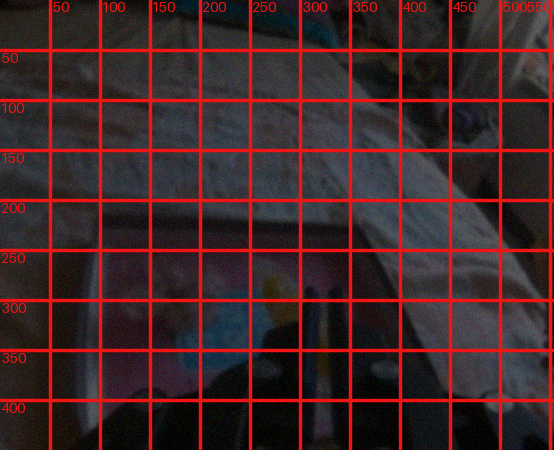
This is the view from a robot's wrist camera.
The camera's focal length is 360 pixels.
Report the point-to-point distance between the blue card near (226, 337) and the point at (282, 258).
The distance from the blue card near (226, 337) to the point at (282, 258) is 4.8 inches.
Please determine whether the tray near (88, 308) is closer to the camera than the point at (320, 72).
yes
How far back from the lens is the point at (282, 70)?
The point at (282, 70) has a depth from the camera of 33.7 inches.
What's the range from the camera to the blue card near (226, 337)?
The distance from the camera to the blue card near (226, 337) is 12.4 inches.
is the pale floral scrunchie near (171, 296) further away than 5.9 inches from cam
yes
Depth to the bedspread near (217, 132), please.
The distance from the camera to the bedspread near (217, 132) is 21.9 inches.
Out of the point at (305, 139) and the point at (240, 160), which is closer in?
The nearer to the camera, of the point at (305, 139) and the point at (240, 160), is the point at (240, 160).
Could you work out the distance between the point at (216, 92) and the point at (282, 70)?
Between the point at (216, 92) and the point at (282, 70), the distance is 11.0 inches.
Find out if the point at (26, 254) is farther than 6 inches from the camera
yes
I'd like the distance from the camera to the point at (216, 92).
Looking through the camera, the point at (216, 92) is about 25.5 inches away.
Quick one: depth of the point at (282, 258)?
In camera coordinates, the point at (282, 258) has a depth of 15.9 inches.
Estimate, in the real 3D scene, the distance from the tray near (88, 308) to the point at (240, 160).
The vector from the tray near (88, 308) to the point at (240, 160) has a length of 12.5 inches.
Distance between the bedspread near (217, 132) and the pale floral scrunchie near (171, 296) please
The bedspread near (217, 132) and the pale floral scrunchie near (171, 296) sit about 13.1 inches from each other.
